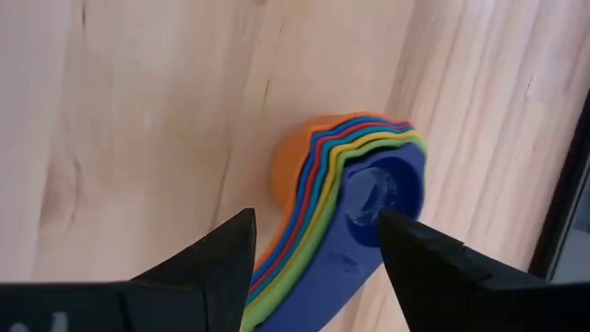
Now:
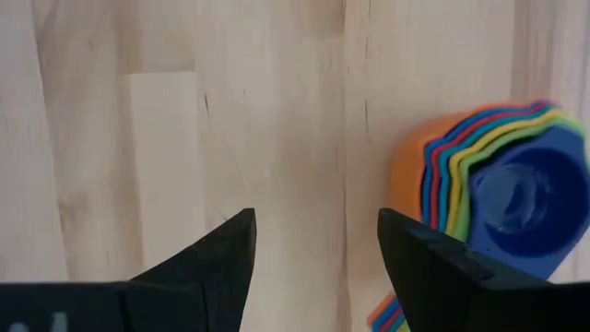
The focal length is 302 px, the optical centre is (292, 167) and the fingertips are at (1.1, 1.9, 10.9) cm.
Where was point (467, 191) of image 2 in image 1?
[338, 182]
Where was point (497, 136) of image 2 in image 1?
[371, 139]
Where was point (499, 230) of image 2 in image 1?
[354, 222]
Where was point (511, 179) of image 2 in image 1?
[371, 181]
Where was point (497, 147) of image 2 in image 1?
[369, 148]
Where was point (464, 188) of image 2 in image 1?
[336, 179]
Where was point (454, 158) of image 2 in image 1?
[334, 149]
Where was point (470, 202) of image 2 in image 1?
[339, 192]
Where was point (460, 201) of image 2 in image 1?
[330, 190]
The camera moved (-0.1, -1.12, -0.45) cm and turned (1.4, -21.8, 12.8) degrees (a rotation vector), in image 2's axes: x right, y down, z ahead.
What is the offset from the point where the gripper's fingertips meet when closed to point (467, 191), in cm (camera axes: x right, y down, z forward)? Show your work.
Same point in image 1: (338, 182)
Lens distortion: small
Without the rotation = (338, 182) rotated by (-1.4, 21.8, -12.8) degrees = (472, 166)
Shift in y = 166 - 191 = -25 px
Pixels from centre = 166 - 167 = -1 px
Depth = (focal length × move down - pixels from centre × move ahead) / shift = (302 × (-1.12) - (-1) × (-0.45)) / (-25) = (-338.24 - 0.45) / (-25) = -338.69 / (-25) = 13.5 cm
Right of the camera = (x - centre x) × depth / focal length = (467 - 292) × 13.5 / 302 = 7.8 cm
Down from the camera = (y - centre y) × depth / focal length = (191 - 167) × 13.5 / 302 = 1.1 cm
Offset = (right, down, depth) - fingertips = (7.8, 1.1, 13.5) - (1.1, 1.9, 10.9) = (6.7, -0.8, 2.6) cm
Would closing now pinch that exact spot? no
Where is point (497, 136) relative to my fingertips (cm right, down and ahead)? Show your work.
Same point in image 1: (371, 139)
Lens distortion: small
Without the rotation = (371, 139) rotated by (-1.4, 21.8, -12.8) degrees = (504, 107)
Shift in y = 107 - 136 = -29 px
Pixels from centre = 107 - 167 = -60 px
Depth = (focal length × move down - pixels from centre × move ahead) / shift = (302 × (-1.12) - (-60) × (-0.45)) / (-29) = (-338.24 - 27) / (-29) = -365.24 / (-29) = 12.6 cm
Right of the camera = (x - centre x) × depth / focal length = (497 - 292) × 12.6 / 302 = 8.6 cm
Down from the camera = (y - centre y) × depth / focal length = (136 - 167) × 12.6 / 302 = -1.3 cm
Offset = (right, down, depth) - fingertips = (8.6, -1.3, 12.6) - (1.1, 1.9, 10.9) = (7.5, -3.2, 1.7) cm
Would closing now pinch that exact spot? no
